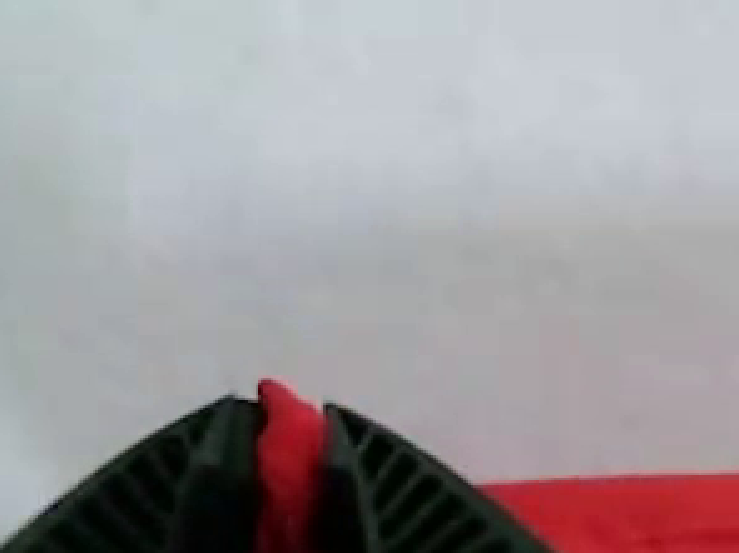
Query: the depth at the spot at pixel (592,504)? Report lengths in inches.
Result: 6.9 in or so.
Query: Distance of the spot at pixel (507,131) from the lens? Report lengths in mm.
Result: Depth: 189 mm.
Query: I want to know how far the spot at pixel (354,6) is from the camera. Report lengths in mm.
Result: Close to 188 mm.
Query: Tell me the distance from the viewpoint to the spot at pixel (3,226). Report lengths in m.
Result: Close to 0.182 m.
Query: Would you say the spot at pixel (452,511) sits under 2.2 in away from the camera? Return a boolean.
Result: false
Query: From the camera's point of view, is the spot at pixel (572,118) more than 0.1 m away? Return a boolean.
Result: true
